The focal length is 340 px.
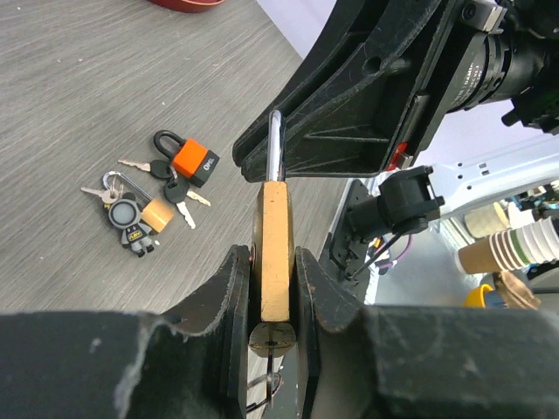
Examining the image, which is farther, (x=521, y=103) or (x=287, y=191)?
(x=521, y=103)

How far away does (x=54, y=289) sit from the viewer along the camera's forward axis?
0.262 metres

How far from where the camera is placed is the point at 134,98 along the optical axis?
377 millimetres

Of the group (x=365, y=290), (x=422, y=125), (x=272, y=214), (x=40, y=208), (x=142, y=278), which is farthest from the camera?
(x=365, y=290)

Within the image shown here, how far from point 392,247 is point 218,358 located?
0.619 metres

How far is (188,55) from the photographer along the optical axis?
46.1 cm

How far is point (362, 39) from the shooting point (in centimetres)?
17.0

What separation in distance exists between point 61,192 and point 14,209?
3.7cm

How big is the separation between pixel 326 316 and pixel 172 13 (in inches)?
20.46

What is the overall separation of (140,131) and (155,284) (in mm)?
165

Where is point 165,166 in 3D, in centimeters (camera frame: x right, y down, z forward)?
(-12.2, -4.8, 36.5)

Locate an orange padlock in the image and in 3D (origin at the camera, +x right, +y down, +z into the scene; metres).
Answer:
(194,161), at (-0.094, -0.054, 0.374)

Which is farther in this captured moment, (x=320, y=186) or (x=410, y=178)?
(x=320, y=186)

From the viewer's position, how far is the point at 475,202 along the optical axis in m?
0.457

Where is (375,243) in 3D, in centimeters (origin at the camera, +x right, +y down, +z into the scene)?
(16.0, 5.5, 57.8)

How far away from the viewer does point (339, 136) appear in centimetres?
18.1

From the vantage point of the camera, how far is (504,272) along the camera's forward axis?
79.6 cm

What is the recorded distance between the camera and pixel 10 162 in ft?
0.896
